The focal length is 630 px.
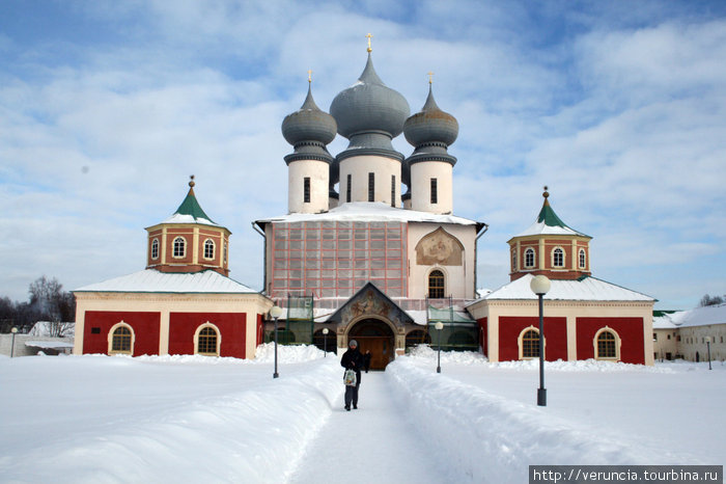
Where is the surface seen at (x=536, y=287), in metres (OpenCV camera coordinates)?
(3.17, 0.82, 11.55)

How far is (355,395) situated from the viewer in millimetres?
14055

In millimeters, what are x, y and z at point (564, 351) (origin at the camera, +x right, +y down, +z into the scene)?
(10694, 5800, 33531)

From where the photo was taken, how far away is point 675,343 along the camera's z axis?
6362cm

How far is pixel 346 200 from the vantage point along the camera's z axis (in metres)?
43.7

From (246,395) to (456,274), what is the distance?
100 feet

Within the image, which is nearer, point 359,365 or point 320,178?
point 359,365

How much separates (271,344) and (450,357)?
9.64m

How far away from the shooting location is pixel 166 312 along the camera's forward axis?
32.6 metres

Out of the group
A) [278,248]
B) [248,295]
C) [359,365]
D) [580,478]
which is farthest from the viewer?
[278,248]

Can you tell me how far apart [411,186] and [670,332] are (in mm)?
36644

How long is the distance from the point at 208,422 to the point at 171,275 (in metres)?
28.7

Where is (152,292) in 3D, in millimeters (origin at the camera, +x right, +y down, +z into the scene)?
(-10833, 2594, 32625)

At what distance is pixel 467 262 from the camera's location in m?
39.2

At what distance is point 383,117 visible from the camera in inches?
1746

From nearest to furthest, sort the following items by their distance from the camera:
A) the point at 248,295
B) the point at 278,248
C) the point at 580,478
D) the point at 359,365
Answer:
the point at 580,478, the point at 359,365, the point at 248,295, the point at 278,248

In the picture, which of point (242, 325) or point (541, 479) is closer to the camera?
point (541, 479)

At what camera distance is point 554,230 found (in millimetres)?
37094

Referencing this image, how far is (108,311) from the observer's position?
107 ft

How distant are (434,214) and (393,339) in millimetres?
9918

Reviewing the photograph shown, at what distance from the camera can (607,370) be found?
31.1 metres

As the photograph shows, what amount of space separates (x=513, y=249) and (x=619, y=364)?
9.25m
